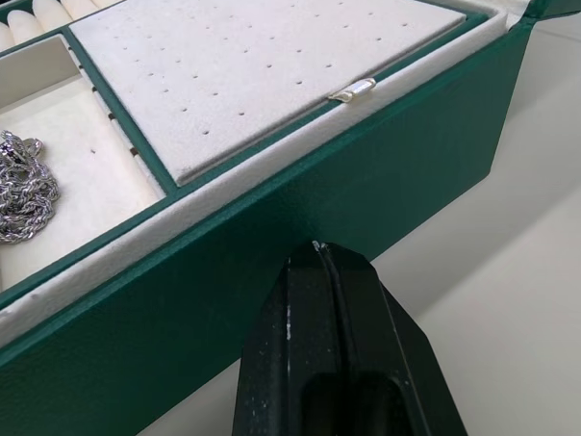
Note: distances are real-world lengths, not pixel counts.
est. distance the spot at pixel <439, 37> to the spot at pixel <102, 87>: 0.107m
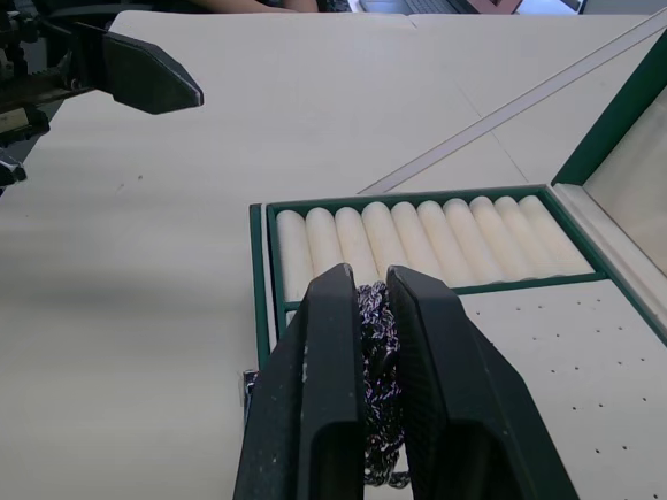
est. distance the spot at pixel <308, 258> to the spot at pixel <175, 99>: 0.088m
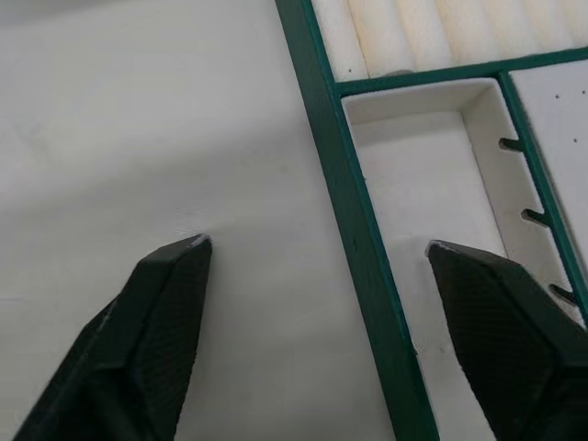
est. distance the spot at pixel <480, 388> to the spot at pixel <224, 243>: 0.073m
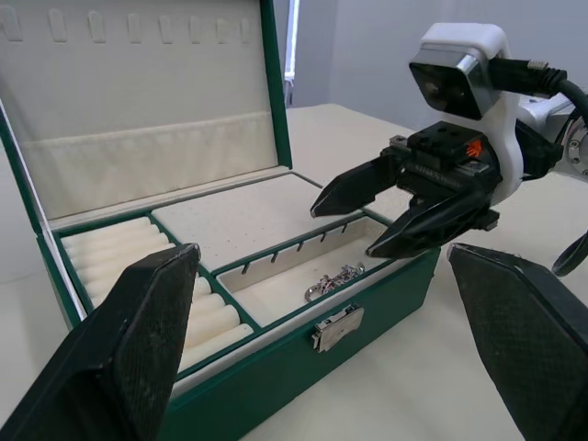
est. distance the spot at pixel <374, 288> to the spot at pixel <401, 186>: 0.078m
